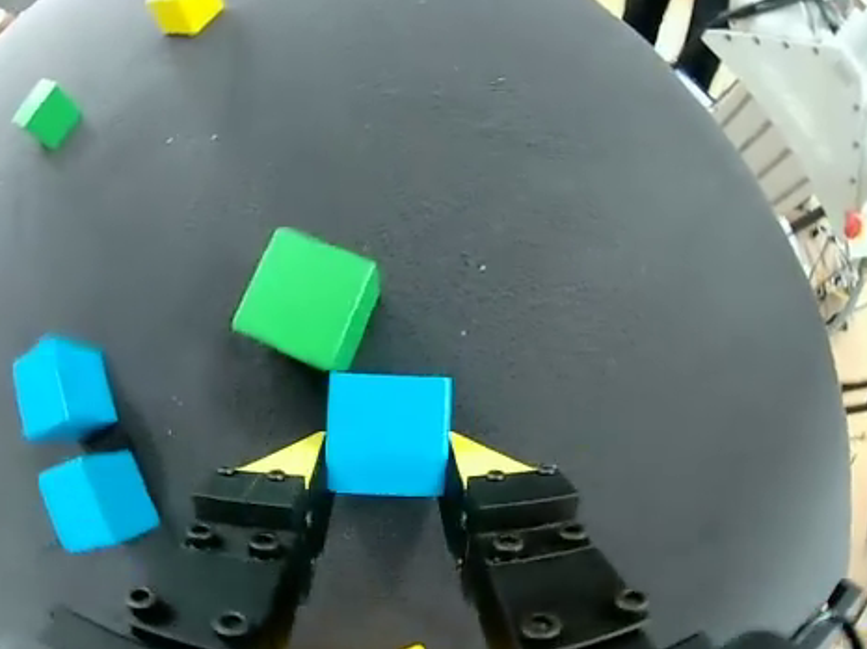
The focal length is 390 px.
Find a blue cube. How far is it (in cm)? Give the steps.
Pixel: (386, 434)
Edge pixels: (326, 433), (449, 438)
Size in the image = √((449 - 326)² + (438 - 433)²) = 123 px
Actual size ≈ 3.0 cm
Distance = focal length × actual size / size in the image = 390 × 3.0 / 123 = 9.5 cm
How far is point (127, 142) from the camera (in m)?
0.156
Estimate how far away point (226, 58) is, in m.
0.167
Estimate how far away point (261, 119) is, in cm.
15.4
